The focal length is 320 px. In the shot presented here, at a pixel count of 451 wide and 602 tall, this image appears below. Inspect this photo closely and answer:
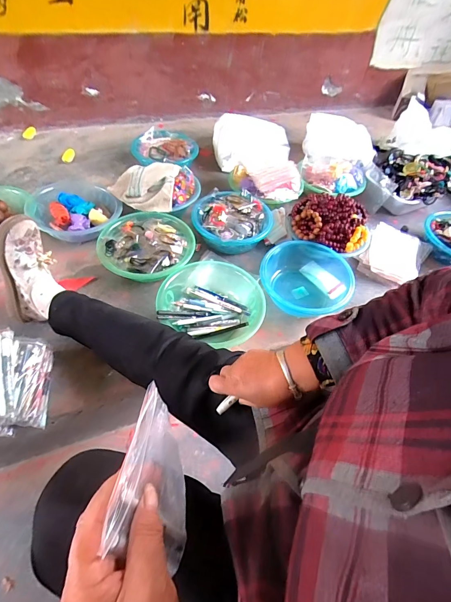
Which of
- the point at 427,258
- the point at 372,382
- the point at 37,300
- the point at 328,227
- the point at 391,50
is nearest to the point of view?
the point at 372,382

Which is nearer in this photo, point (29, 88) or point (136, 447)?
point (136, 447)

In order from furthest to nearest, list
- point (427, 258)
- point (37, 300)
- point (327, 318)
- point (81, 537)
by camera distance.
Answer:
point (427, 258) → point (37, 300) → point (327, 318) → point (81, 537)

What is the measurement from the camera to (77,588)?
185mm

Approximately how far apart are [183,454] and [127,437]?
0.14 meters

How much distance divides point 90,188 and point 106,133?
1.606 ft

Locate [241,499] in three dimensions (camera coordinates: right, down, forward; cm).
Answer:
(1.7, 20.4, 33.1)

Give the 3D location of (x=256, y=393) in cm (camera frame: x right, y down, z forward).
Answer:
(4.1, 12.0, 41.7)

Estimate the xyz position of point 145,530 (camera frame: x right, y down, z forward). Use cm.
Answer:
(-5.4, 15.4, 21.5)

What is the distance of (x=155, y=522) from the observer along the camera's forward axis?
22.2cm

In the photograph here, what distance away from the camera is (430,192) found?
3.417 feet

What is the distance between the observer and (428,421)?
0.18 meters

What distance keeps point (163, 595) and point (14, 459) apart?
0.66 metres

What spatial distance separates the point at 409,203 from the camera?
42.25 inches

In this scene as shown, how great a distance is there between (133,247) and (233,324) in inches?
12.31

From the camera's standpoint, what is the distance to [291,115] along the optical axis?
1.59 meters

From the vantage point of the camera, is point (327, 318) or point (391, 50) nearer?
point (327, 318)

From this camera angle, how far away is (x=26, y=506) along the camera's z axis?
62.1cm

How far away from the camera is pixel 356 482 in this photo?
0.644ft

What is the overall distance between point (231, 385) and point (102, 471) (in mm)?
184

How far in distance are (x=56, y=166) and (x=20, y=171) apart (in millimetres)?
126

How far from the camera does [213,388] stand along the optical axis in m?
0.45

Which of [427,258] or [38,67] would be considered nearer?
[427,258]
